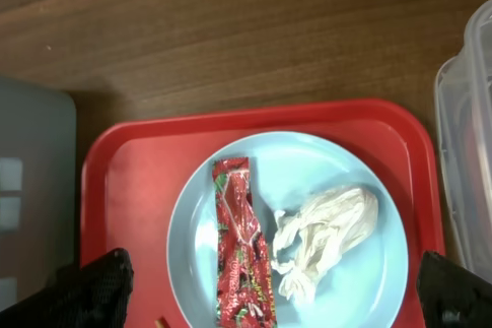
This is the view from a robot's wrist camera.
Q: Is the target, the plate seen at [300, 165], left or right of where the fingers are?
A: Right
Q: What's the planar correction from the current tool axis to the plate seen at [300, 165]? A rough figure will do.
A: 0.02 metres to the right / 0.05 metres down
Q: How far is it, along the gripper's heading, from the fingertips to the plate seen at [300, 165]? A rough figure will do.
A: 0.16 metres
